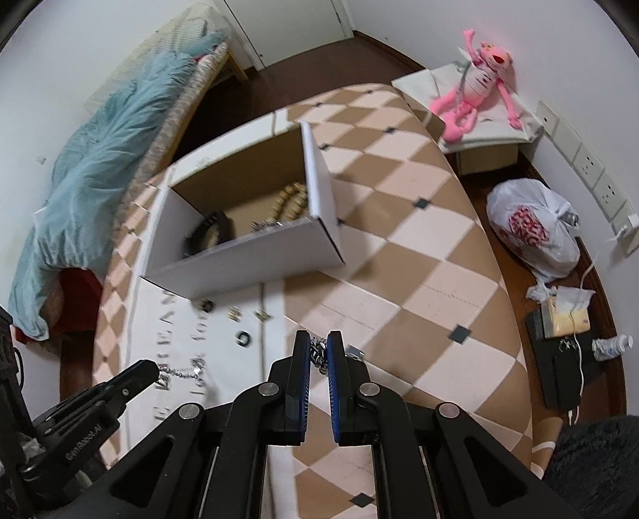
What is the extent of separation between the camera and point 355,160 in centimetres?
27.3

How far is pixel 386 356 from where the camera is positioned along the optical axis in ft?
0.574

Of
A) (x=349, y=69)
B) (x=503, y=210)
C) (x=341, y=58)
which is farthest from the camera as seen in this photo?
(x=341, y=58)

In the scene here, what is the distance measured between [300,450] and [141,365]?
14.0cm

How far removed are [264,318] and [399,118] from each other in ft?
0.934

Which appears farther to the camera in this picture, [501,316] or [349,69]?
[349,69]

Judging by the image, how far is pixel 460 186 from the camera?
220mm

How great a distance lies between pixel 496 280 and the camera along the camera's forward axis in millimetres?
169

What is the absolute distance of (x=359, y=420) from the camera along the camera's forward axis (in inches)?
2.51

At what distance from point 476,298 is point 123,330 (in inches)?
16.95

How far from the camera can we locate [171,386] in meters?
0.221

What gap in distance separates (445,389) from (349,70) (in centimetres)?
175.2

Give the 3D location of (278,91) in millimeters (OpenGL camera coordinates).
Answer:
(-271, 1137, -1454)

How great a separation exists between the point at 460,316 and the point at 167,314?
0.304 m

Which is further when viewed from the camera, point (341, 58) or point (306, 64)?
point (306, 64)

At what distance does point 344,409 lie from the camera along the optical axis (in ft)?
0.219

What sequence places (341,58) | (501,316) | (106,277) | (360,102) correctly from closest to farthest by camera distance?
1. (501,316)
2. (360,102)
3. (106,277)
4. (341,58)

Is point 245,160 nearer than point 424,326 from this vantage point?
No

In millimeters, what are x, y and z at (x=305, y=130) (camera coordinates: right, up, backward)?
(-12, 115, -209)

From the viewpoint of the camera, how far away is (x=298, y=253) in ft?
0.650

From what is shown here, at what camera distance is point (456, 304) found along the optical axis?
0.568 feet

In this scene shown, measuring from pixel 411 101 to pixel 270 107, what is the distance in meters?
1.270

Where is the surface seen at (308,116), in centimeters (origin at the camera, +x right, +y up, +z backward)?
(-1.6, 21.8, -34.9)
